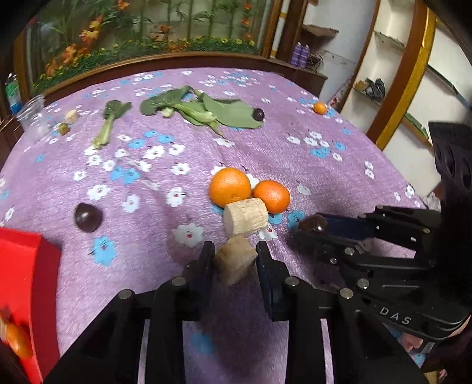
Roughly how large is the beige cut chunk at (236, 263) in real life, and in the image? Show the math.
Actual size ≈ 2.4 cm
Edge pixels: (222, 245), (245, 275)
Size in the image = √((245 - 222)² + (275 - 245)²) = 38 px
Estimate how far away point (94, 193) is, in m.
0.148
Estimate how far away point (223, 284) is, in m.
0.121
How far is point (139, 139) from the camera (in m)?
0.209
